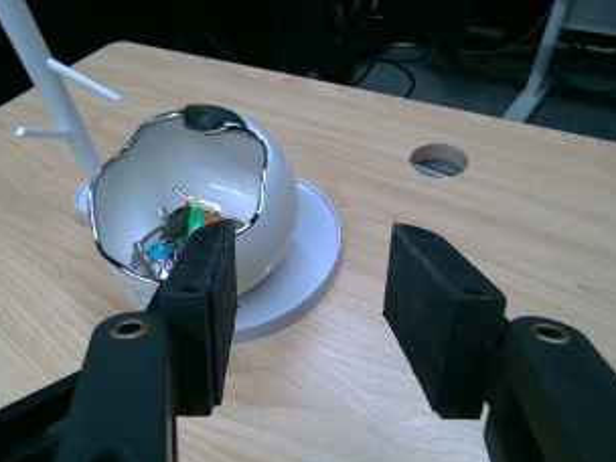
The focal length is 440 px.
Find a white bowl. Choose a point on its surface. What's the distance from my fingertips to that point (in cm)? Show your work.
Where the fingertips would meet: pixel (311, 268), depth ≈ 11.2 cm
White bowl: pixel (197, 148), depth ≈ 32.7 cm
Forward = object depth − fingertip depth = 32.7 − 11.2 = 21.5 cm
Right of the fingertips ≈ -6.8 cm
Down from the fingertips ≈ -7.6 cm
Distance = √(forward² + right² + down²) = √(21.5² + (-6.8)² + (-7.6)²) = 23.8 cm
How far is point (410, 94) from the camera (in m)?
1.647
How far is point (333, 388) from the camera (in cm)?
26.7
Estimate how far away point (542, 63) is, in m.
1.407
